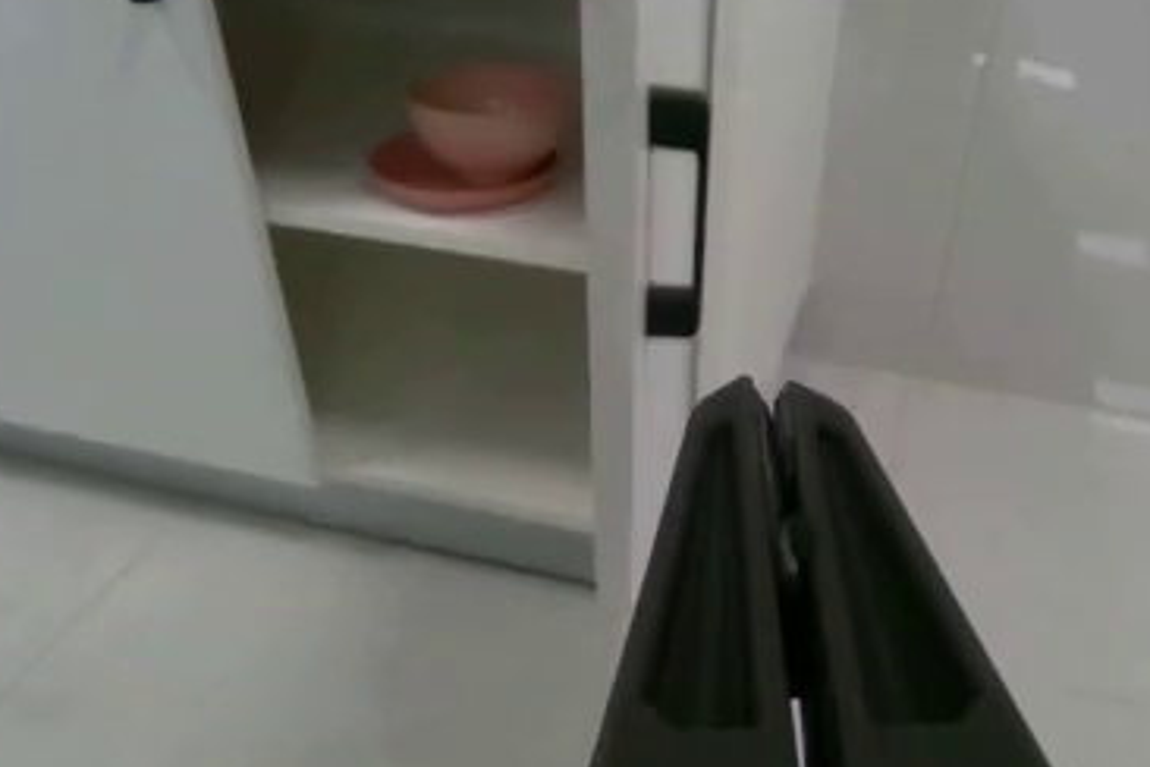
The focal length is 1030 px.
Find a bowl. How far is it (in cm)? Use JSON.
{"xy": [472, 130], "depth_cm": 85.4}
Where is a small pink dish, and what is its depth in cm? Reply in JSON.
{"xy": [416, 180], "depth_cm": 87.8}
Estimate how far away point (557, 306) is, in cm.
123.7
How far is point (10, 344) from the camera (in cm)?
102.2
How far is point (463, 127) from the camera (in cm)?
85.3
